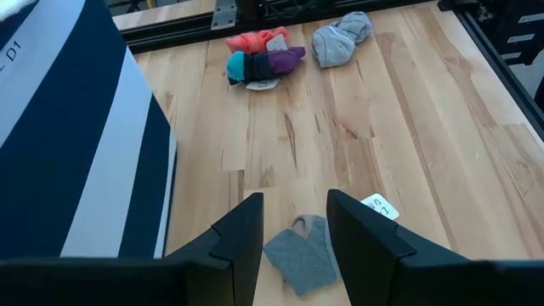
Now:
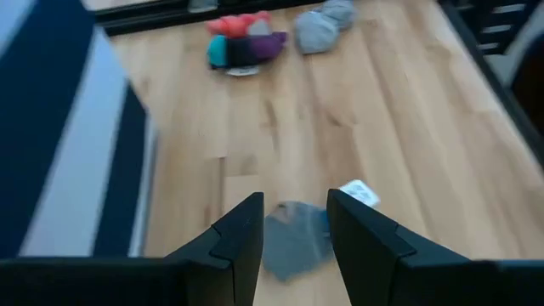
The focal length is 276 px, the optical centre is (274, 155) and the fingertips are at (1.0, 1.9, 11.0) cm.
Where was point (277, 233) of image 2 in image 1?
[295, 246]
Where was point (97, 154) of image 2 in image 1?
[124, 166]
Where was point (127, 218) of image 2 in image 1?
[151, 227]
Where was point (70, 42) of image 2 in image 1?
[102, 62]
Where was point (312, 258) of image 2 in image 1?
[331, 273]
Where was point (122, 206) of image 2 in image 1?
[146, 216]
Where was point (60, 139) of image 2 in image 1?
[95, 151]
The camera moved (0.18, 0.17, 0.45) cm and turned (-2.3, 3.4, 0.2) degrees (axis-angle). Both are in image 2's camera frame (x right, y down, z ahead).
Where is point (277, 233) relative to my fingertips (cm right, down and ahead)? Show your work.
In image 1: (295, 246)
Lens distortion: small
Without the rotation = (295, 246) rotated by (2.3, -3.4, -0.2) degrees = (279, 234)
Shift in x = 279 - 277 = 2 px, too small to triangulate
Depth ≈ 31.1 cm
Right of the camera = (x - centre x) × depth / focal length = (277 - 274) × 31.1 / 276 = 0.3 cm
Down from the camera = (y - centre y) × depth / focal length = (233 - 155) × 31.1 / 276 = 8.8 cm
Offset = (right, down, depth) - fingertips = (0.3, 8.8, 31.1) - (1.0, 1.9, 11.0) = (-0.7, 6.9, 20.1) cm
Between the fingers? no
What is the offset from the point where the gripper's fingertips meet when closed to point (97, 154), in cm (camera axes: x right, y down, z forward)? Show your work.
In image 1: (124, 166)
Lens distortion: small
Without the rotation = (124, 166) rotated by (2.3, -3.4, -0.2) degrees = (102, 156)
Shift in x = 102 - 97 = 5 px, too small to triangulate
Depth ≈ 26.6 cm
Right of the camera ≈ -17.2 cm
Down from the camera ≈ -0.2 cm
Offset = (right, down, depth) - fingertips = (-17.2, -0.2, 26.6) - (1.0, 1.9, 11.0) = (-18.2, -2.1, 15.6) cm
Between the fingers? no
